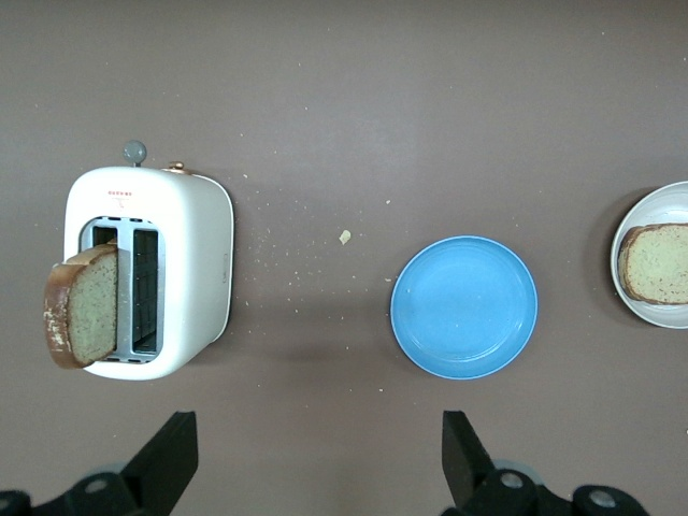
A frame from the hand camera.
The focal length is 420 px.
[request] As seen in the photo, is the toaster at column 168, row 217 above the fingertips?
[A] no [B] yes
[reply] B
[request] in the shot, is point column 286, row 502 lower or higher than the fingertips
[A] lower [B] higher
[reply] A
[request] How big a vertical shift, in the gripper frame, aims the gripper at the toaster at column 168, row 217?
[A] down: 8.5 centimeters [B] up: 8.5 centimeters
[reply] B
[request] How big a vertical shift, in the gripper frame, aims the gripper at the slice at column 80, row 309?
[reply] Up: 0.3 centimeters
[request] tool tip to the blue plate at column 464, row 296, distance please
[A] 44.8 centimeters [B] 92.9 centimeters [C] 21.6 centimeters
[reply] A
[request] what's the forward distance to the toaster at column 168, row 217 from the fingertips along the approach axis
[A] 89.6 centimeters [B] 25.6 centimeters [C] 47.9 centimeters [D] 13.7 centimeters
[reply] B
